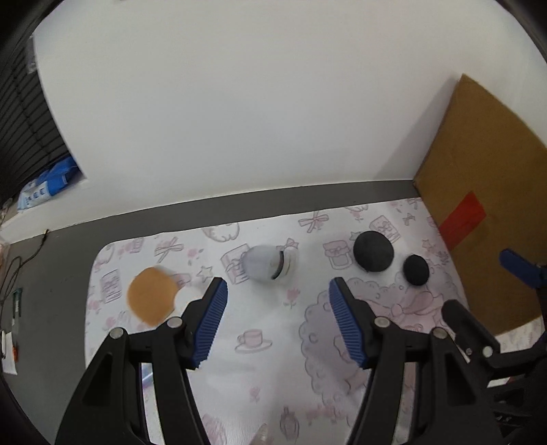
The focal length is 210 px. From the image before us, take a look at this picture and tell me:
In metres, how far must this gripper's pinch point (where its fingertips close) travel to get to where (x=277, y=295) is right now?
0.088

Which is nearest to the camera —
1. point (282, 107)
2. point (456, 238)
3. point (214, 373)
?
point (214, 373)

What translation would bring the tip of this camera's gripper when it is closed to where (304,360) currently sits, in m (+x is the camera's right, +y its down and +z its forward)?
(0.025, 0.094, 0.041)

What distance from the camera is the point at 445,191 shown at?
236mm

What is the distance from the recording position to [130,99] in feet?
0.470

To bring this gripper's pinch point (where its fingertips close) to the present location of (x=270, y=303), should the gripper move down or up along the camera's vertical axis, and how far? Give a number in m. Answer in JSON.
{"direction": "down", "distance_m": 0.044}

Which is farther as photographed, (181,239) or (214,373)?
(181,239)

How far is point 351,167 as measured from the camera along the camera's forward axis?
288 millimetres

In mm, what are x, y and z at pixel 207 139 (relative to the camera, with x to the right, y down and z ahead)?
(-80, -97, 211)

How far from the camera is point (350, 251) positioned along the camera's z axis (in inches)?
9.49

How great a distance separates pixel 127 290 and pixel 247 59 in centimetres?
28.6

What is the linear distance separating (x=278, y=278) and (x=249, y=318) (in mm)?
53

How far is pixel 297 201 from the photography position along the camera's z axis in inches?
11.16

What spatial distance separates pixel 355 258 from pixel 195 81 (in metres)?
0.255

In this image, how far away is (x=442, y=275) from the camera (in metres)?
0.218

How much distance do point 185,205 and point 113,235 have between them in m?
0.129

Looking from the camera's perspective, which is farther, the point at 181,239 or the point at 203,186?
the point at 203,186

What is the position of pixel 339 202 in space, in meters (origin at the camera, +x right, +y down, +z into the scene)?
(0.085, -0.034, 0.285)

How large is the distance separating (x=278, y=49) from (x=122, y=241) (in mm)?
305

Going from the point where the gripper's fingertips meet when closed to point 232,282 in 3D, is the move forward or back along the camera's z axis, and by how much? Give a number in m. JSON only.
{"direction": "forward", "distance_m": 0.087}

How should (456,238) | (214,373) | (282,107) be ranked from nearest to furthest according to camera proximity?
1. (214,373)
2. (282,107)
3. (456,238)

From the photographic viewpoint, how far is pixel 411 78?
6.56 inches

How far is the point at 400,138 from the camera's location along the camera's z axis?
0.247 metres

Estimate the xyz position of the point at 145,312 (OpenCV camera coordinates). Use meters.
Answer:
(-0.143, 0.092, 0.177)

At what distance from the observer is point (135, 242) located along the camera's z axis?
0.240m

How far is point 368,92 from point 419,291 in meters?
0.245

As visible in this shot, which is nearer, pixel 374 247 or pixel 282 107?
pixel 282 107
